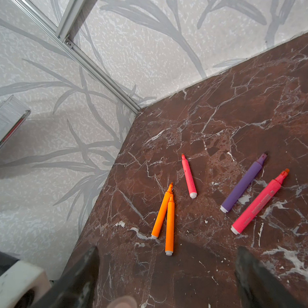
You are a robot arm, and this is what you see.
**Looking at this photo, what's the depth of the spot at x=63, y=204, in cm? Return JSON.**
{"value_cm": 66.6}

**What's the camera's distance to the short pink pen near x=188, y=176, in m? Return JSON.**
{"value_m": 0.383}

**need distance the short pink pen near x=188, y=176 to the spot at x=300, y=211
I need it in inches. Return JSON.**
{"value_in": 8.0}

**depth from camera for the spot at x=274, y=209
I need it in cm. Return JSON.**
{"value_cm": 24.6}

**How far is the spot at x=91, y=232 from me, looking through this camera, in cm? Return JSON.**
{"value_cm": 57.7}

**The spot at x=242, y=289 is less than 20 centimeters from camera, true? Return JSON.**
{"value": true}

